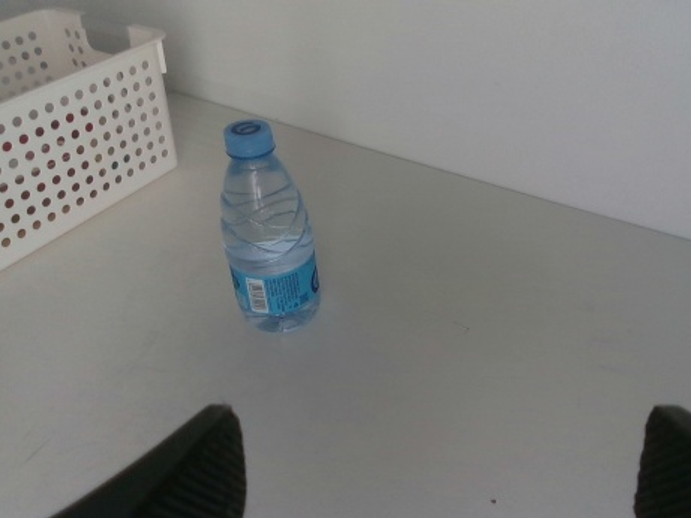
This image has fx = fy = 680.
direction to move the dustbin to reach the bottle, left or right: right
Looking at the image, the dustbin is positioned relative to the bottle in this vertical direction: up.
